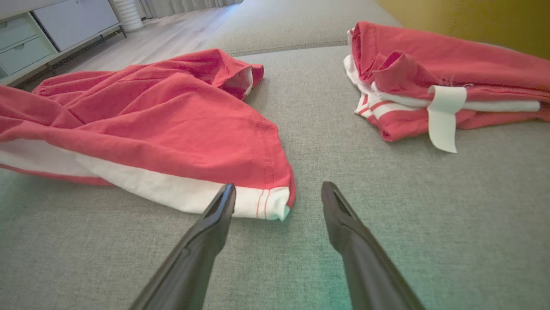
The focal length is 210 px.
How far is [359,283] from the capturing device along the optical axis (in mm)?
64

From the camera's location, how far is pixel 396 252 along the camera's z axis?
0.122 meters

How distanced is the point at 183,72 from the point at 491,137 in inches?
11.56

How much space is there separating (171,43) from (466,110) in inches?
95.25

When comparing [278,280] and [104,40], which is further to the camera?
[104,40]

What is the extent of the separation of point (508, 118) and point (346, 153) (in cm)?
14.7

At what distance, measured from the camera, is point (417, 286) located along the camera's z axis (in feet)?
0.365

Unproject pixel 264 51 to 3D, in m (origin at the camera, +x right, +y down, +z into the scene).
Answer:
(-0.027, -0.296, 0.514)

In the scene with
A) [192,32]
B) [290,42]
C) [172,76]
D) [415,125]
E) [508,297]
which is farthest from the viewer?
[192,32]

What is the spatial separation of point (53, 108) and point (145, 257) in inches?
6.90

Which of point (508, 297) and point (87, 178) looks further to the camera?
point (87, 178)

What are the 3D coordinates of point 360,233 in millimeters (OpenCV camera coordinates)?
(30, 22, 75)

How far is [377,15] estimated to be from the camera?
0.550 m

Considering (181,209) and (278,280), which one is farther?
(181,209)

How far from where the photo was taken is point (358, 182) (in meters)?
0.151

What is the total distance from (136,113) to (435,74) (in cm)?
25.7

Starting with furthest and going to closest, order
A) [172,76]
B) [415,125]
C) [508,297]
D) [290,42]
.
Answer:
[290,42]
[172,76]
[415,125]
[508,297]

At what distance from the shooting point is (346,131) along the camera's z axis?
0.185 m

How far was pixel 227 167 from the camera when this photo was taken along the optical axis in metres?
0.145

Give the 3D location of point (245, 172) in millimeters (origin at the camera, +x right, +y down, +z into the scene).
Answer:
(-20, 0, 145)

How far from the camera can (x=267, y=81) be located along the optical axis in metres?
0.262

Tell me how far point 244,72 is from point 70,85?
0.212 metres

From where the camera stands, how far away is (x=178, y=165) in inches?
5.83
